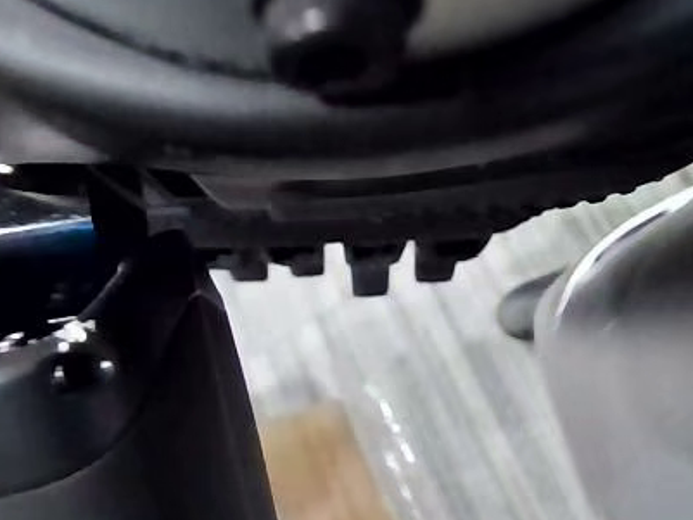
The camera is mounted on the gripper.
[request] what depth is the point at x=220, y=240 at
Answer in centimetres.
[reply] 8 cm
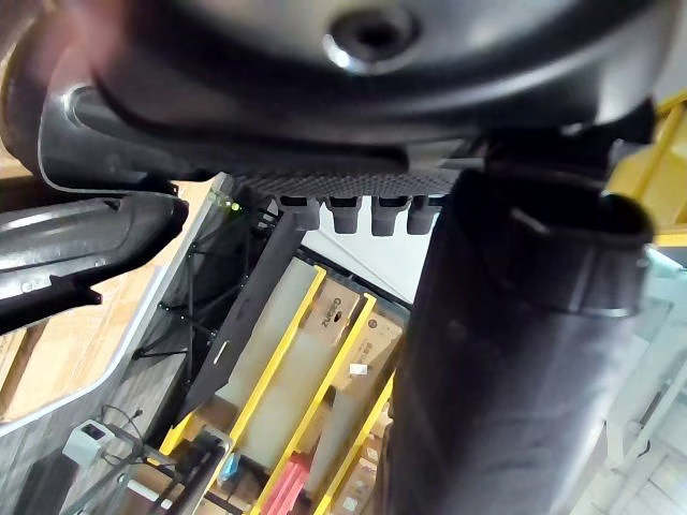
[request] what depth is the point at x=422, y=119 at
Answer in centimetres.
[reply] 5 cm
